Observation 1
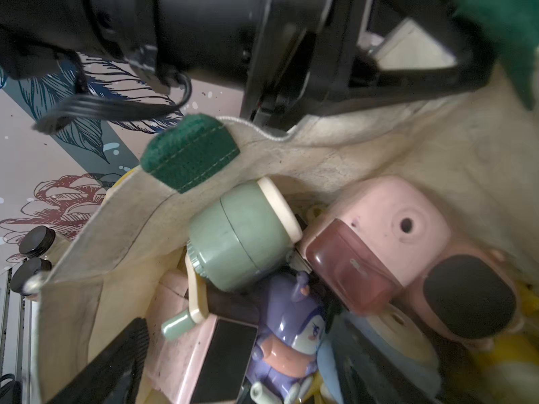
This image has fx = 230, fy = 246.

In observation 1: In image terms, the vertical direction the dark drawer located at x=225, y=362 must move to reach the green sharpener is up.
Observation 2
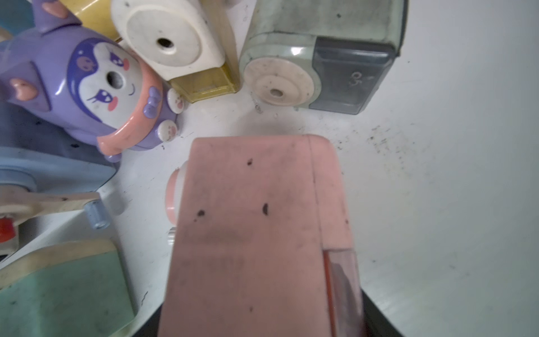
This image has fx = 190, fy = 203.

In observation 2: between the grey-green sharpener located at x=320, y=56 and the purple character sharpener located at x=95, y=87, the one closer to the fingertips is the grey-green sharpener.
